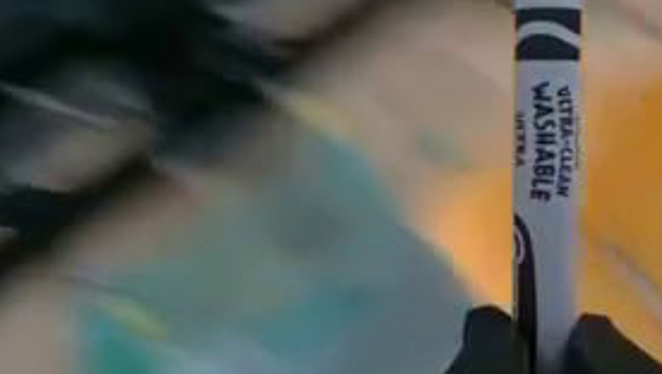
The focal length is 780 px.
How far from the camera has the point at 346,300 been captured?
38.6 centimetres

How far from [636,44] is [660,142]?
154 mm

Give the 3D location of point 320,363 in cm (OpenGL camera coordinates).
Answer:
(-0.4, -8.9, -39.6)

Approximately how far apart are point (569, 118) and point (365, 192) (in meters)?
0.41

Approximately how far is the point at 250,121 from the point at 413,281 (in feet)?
1.11

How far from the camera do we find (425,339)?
398 millimetres

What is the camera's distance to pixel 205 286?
0.51 metres

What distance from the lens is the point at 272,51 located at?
72.1 centimetres

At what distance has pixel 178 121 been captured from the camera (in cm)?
69.5

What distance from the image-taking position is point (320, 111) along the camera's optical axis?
25.40 inches

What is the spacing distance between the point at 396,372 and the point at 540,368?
0.33m

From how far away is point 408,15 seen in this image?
686 mm

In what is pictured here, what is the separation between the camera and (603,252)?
15.08 inches

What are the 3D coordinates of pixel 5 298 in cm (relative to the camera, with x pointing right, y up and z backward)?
(-25.4, -9.1, -68.3)

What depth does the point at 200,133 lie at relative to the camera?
69.4 centimetres

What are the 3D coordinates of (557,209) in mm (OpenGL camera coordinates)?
(28, -3, -93)

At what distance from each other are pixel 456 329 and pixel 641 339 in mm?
98

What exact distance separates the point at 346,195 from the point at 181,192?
20.6cm
